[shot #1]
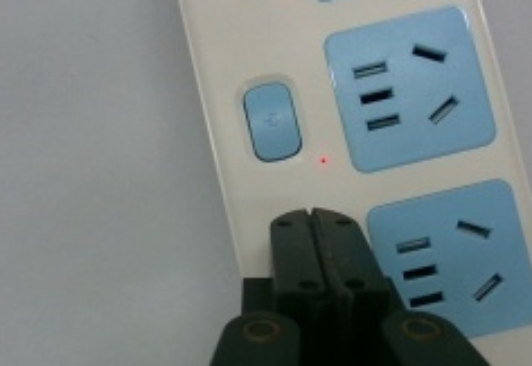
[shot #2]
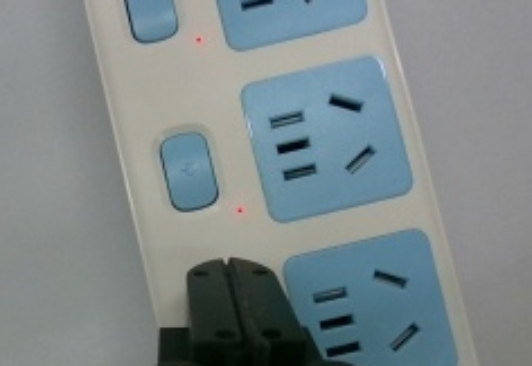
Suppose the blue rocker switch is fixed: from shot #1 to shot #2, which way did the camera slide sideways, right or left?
right

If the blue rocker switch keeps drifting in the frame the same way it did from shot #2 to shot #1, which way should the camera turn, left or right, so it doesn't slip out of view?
right

